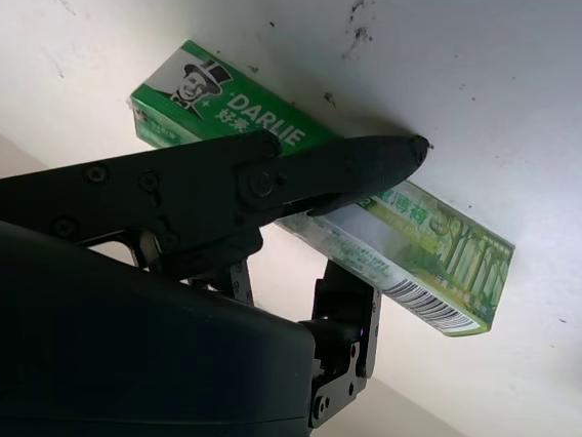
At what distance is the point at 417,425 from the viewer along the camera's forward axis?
0.62 m

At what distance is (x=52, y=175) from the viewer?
0.07 m

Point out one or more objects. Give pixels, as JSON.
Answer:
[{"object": "green toothpaste box", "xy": [330, 220]}]

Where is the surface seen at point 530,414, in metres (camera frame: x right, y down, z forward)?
(0.200, 0.164, 0.332)

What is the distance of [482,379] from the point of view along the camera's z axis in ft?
1.04

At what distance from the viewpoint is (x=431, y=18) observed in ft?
0.32

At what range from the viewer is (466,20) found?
0.09m

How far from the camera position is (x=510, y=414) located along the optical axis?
0.36m

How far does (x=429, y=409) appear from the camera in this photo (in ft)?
1.95

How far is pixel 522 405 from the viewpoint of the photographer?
0.32 meters

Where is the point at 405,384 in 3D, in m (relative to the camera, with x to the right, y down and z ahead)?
(0.153, 0.221, 0.533)
